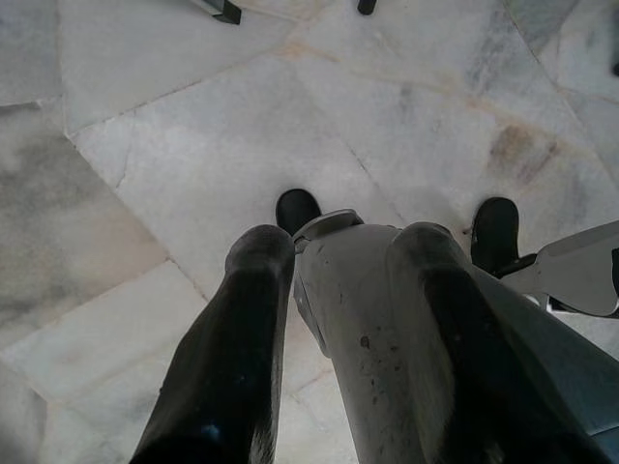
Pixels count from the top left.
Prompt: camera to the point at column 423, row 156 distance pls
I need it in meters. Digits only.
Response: 0.601

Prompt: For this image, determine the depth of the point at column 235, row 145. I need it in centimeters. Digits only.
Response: 57.0

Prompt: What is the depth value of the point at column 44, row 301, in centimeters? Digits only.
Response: 59.1

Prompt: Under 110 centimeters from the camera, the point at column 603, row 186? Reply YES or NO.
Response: YES

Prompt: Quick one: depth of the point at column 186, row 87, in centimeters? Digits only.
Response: 55.4

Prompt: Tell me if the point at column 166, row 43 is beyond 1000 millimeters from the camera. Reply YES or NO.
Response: NO

